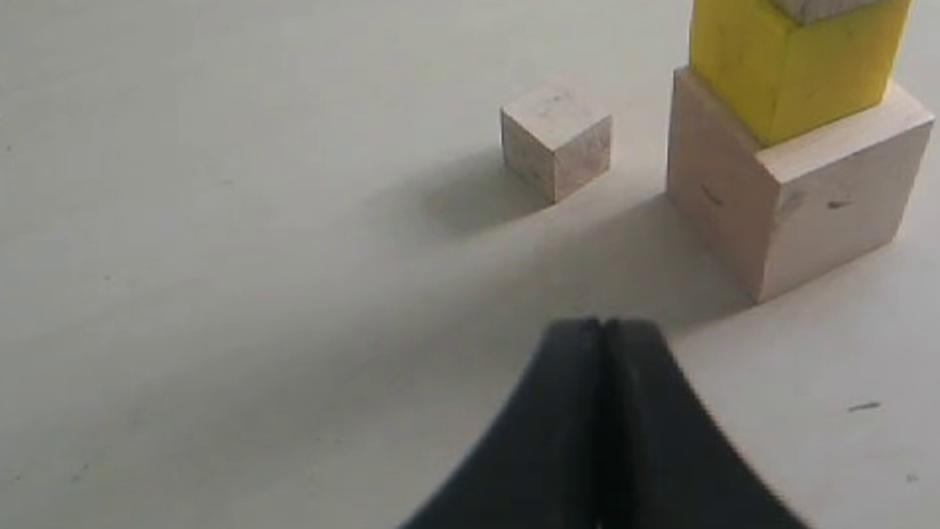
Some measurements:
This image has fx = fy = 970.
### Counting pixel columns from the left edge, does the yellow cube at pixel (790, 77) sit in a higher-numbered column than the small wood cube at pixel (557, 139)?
Yes

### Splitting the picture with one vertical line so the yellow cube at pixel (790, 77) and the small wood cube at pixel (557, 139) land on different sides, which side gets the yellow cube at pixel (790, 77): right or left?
Right

